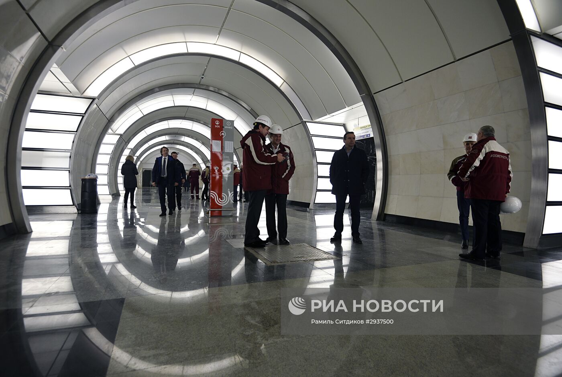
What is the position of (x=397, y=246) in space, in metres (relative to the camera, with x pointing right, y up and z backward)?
(2.22, -1.11, -5.95)

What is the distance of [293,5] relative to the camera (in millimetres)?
9156

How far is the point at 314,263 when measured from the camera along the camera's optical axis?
4504 mm

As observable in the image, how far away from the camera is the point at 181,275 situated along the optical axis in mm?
3834

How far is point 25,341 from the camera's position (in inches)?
87.0

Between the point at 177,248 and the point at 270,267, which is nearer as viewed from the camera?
the point at 270,267

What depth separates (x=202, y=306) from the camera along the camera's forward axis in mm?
2900

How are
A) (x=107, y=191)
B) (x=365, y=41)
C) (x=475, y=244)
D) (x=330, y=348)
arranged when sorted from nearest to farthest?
(x=330, y=348), (x=475, y=244), (x=365, y=41), (x=107, y=191)

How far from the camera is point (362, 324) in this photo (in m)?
2.59

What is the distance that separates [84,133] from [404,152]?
41.0 feet

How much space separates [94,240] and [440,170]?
8.38 m

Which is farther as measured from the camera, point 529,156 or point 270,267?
point 529,156

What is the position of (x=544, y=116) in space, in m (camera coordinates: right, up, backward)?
(4.91, 1.34, -5.80)

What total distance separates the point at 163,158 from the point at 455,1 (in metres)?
9.11

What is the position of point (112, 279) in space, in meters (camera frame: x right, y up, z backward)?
(-1.97, -1.07, -3.63)

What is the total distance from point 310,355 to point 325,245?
12.5 ft

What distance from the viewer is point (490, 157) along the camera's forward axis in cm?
477

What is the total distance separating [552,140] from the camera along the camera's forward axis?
19.8 feet

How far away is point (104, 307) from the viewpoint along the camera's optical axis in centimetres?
283

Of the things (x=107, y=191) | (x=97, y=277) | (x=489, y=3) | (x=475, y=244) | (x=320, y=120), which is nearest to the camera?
(x=97, y=277)

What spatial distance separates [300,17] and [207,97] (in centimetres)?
1252

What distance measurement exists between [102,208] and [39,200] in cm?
222

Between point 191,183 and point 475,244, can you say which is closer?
point 475,244
